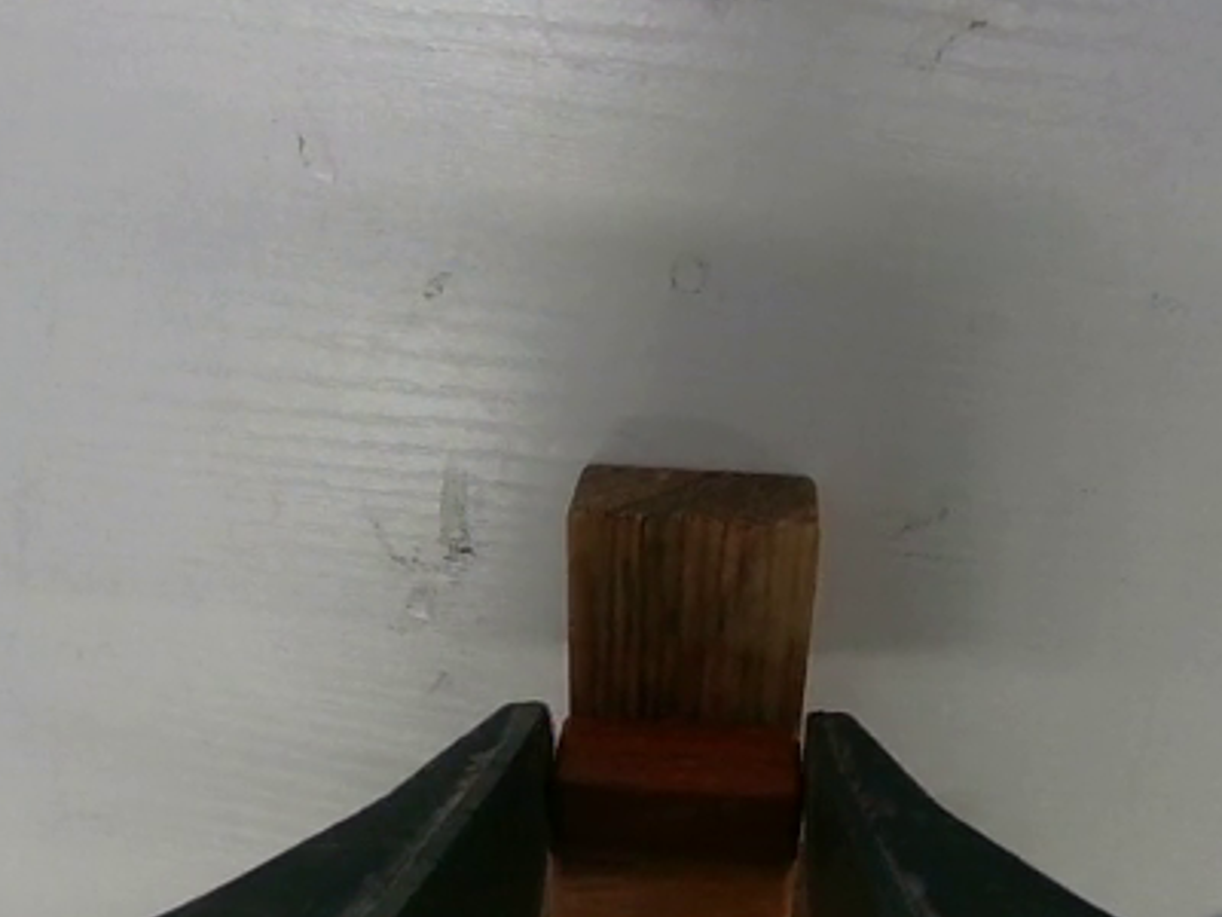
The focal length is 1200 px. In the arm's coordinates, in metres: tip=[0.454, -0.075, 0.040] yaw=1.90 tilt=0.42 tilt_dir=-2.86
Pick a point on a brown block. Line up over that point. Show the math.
Brown block: at (649, 790)
Spot straight below the gripper: (677, 733)
Offset right in the picture ≈ -0.003 m
Offset up in the picture ≈ -0.001 m
Picture right, in the arm's axes = (cos(yaw), sin(yaw)) = (cos(1.90), sin(1.90)) = (-0.323, 0.946)
Picture up, in the arm's axes = (-sin(yaw), cos(yaw)) = (-0.946, -0.323)
Move = offset right * picture right + offset up * picture up = -0.003 * (-0.323, 0.946) + (-0.001) * (-0.946, -0.323) = (0.002, -0.003) m
Goal = tip + move = (0.454, -0.075) + (0.002, -0.003) = (0.456, -0.078) m
Distance to move = sqrt(0.002^2 + (-0.003)^2) = 0.004 m
Already lined up (within 0.02 m)? 0.004 < 0.02, so yes
